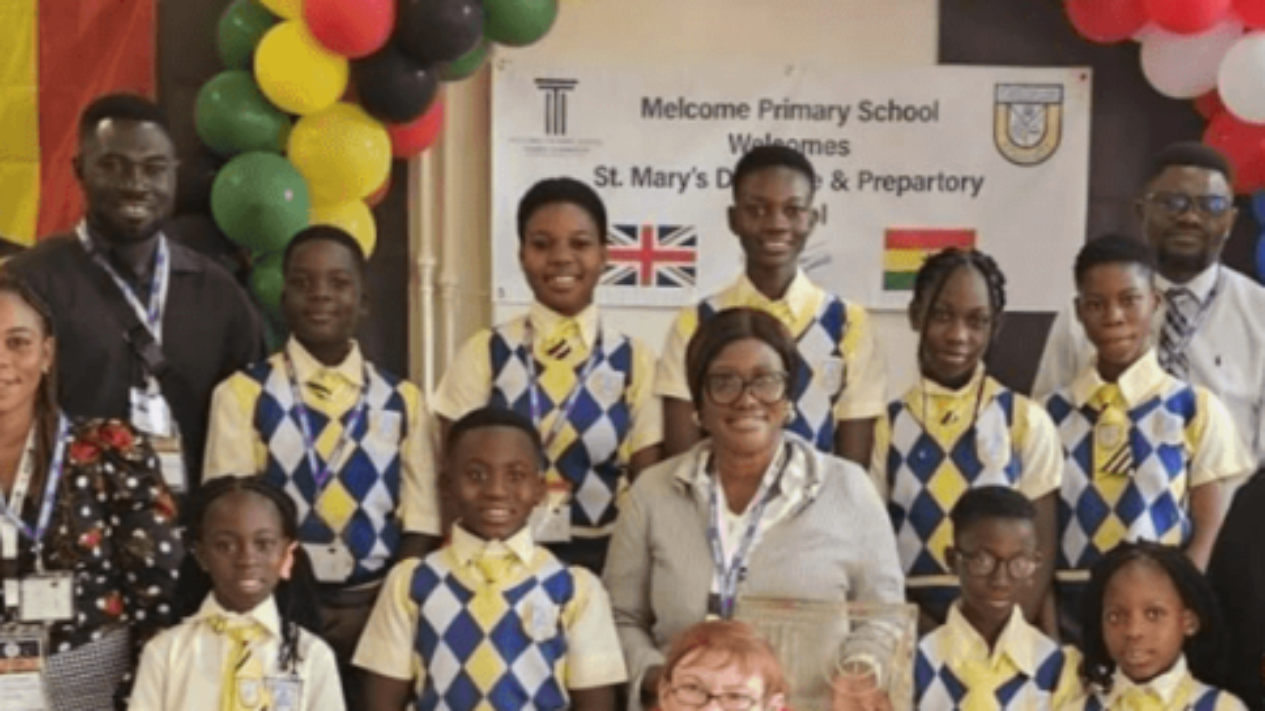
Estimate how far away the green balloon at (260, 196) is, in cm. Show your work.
Endpoints: (261, 151), (260, 253)
Physical span: about 26.5 cm
Apparent span = sqrt((261 - 260)^2 + (253 - 151)^2) = 102 px
Focal length: about 1970 px
Distance = focal length * physical span / apparent span = 1970 * 26.5 / 102 = 511.8 cm
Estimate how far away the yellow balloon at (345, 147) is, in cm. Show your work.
Endpoints: (285, 154), (393, 154)
Physical span: about 28.0 cm
Apparent span = 393 - 285 = 108 px
Distance = focal length * physical span / apparent span = 1970 * 28.0 / 108 = 510.7 cm
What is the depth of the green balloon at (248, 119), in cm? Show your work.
Endpoints: (193, 118), (290, 118)
Physical span: about 25.4 cm
Apparent span = 290 - 193 = 97 px
Distance = focal length * physical span / apparent span = 1970 * 25.4 / 97 = 515.9 cm
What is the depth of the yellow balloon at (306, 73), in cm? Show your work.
Endpoints: (263, 34), (340, 101)
Physical span: about 26.3 cm
Apparent span = sqrt((340 - 263)^2 + (101 - 34)^2) = 102 px
Distance = focal length * physical span / apparent span = 1970 * 26.3 / 102 = 508.0 cm
